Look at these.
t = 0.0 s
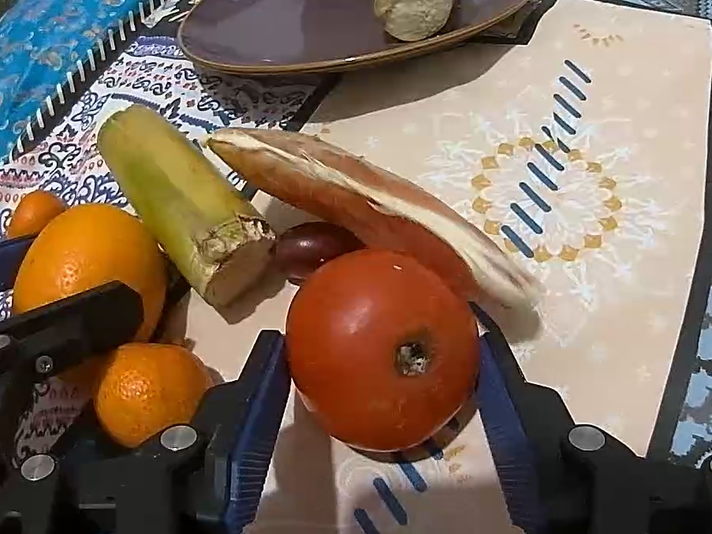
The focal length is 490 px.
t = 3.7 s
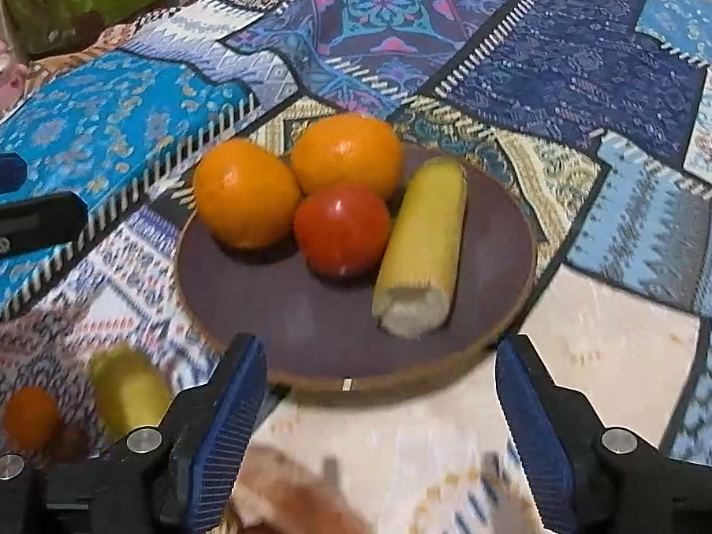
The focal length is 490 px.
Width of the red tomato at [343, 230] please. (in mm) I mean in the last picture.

49 millimeters

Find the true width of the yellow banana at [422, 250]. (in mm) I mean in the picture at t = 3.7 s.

35 millimeters

